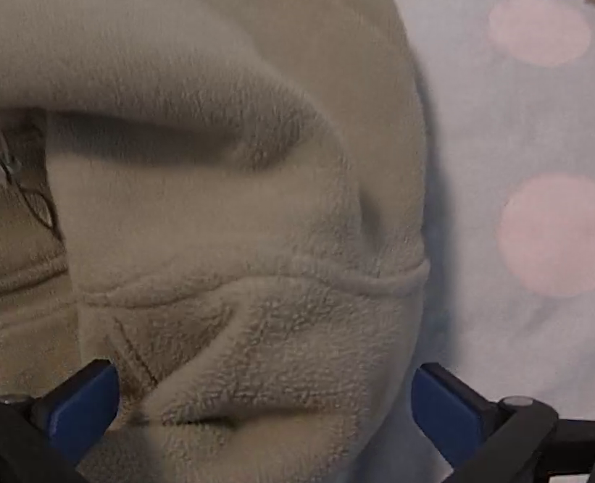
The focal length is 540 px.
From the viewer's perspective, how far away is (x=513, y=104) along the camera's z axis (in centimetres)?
31.8

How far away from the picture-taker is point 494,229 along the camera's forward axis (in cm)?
29.3

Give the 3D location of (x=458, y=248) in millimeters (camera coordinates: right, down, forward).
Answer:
(90, 4, 294)

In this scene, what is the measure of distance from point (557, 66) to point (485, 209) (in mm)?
122

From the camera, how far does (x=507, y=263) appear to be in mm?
284

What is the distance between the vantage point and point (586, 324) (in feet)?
0.857

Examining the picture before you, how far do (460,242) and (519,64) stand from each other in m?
0.136

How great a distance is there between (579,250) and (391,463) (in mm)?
156

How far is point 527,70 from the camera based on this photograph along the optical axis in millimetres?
325

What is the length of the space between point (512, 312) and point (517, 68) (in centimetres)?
16.4

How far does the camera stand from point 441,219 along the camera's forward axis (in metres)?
0.303

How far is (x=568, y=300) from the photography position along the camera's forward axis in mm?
269

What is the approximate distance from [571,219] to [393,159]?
14.4 centimetres

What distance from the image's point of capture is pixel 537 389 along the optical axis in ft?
0.842

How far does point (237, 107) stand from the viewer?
0.145 m

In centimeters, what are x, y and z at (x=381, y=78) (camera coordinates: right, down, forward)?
(3.6, -6.8, 21.9)

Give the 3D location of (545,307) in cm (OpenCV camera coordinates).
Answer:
(13.5, 3.5, 27.1)
